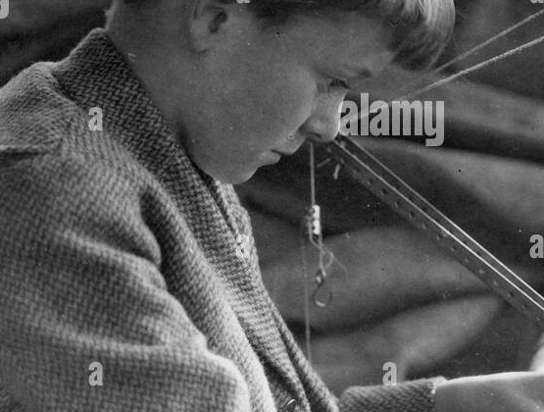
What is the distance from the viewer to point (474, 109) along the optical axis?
111cm

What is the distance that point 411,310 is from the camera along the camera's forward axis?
1160 millimetres

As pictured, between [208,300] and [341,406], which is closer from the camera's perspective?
[208,300]

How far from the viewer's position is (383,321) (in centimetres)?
117

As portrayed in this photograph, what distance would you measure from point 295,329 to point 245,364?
13.0 inches

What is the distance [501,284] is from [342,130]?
210 mm

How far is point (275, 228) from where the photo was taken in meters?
1.19

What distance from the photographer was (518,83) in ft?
3.63

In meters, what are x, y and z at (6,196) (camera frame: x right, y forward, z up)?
(-0.16, 0.81, 0.01)

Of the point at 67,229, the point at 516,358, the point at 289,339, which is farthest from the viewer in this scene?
the point at 516,358

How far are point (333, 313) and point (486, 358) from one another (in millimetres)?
142

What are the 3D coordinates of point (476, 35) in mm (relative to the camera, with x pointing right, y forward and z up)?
(170, 1083, 141)

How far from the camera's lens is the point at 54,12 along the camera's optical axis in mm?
1076

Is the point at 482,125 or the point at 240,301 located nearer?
the point at 240,301

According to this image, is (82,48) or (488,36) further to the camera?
(488,36)

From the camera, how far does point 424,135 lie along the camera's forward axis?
1.12 m

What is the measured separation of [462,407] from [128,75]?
14.7 inches

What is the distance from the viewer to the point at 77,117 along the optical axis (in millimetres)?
858

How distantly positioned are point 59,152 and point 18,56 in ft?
0.95

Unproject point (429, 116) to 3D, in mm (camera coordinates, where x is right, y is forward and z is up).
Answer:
(133, 1110, 76)

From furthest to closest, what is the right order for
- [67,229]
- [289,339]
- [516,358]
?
[516,358], [289,339], [67,229]

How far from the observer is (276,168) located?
1.17 metres

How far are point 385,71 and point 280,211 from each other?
22cm
